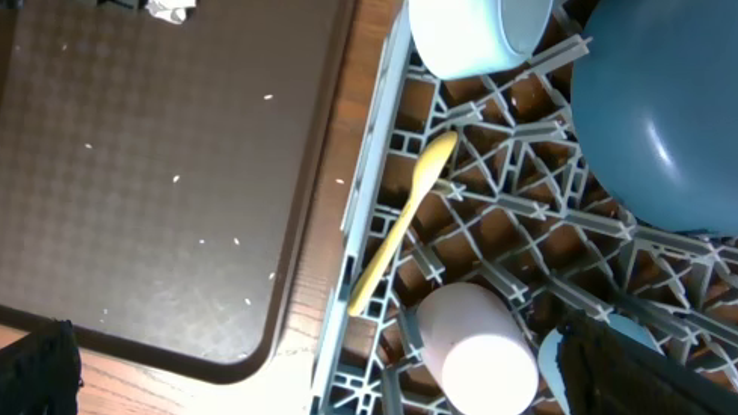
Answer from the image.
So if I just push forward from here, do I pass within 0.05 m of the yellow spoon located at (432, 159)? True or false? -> false
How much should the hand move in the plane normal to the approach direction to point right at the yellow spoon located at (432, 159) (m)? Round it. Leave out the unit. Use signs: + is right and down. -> 0.09, 0.06
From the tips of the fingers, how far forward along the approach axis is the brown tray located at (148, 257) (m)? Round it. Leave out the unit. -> 0.29
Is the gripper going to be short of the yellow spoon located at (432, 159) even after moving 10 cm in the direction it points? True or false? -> true
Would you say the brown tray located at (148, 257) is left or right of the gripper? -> left
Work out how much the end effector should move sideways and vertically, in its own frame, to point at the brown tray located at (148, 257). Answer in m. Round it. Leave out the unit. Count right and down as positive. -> -0.14, 0.16
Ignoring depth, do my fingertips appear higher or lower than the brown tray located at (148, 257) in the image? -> lower
